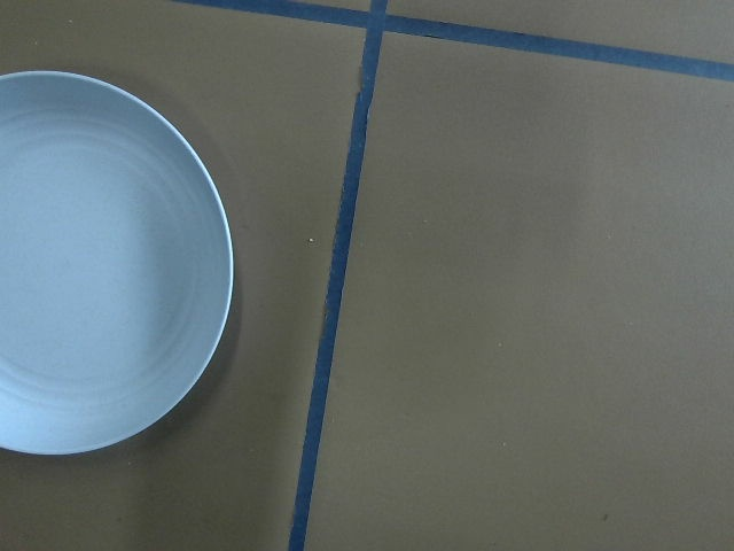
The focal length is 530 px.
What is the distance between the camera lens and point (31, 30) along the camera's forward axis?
1.100ft

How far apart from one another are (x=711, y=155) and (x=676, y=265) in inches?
2.82

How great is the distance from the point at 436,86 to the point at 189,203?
0.557ft

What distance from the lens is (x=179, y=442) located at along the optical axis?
0.346 meters

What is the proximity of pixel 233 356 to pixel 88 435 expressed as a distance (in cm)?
9.8

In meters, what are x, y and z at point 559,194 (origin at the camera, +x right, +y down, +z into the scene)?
(0.120, -0.050, 0.333)

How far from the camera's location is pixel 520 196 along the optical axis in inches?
13.14

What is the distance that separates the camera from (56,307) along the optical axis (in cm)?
33.8

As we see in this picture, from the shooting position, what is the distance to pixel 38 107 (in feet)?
1.057

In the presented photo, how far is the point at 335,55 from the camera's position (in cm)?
33.2

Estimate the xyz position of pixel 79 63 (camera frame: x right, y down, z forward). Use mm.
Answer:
(-183, -133, 336)

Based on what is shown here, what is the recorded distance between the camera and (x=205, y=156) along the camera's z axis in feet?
1.105

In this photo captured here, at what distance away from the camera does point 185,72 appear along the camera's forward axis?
33.4cm

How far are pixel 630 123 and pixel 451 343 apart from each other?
0.177m

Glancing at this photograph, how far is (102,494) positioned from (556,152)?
368mm

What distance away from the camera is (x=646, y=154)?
0.331 metres

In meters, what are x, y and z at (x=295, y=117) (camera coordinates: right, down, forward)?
(-0.046, -0.098, 0.334)
